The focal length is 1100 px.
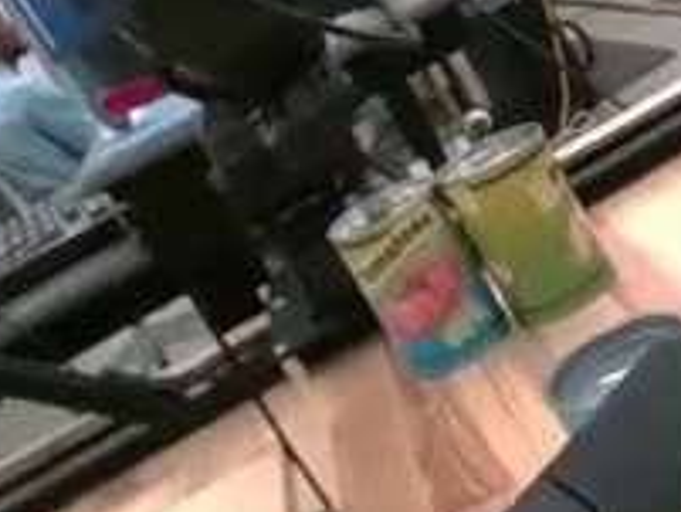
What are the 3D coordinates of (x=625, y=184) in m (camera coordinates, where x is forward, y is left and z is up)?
(0.762, -0.202, 0.050)

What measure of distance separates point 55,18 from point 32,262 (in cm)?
37.7

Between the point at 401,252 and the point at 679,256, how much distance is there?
157mm

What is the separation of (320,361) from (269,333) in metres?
0.067

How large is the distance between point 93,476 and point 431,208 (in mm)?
337

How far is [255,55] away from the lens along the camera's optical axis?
0.591 m

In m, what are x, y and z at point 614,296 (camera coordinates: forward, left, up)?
(0.604, -0.154, -0.023)

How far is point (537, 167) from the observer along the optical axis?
0.613m

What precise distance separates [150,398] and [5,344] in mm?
402

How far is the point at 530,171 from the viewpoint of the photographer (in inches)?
24.10

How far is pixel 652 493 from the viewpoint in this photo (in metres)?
0.070

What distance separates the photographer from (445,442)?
55.9cm

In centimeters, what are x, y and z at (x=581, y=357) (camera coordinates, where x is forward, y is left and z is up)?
(55.3, -12.3, -5.2)

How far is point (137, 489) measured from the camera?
0.770 meters

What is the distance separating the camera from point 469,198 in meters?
0.620

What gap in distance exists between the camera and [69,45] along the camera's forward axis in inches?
59.14

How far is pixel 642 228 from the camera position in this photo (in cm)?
67.2
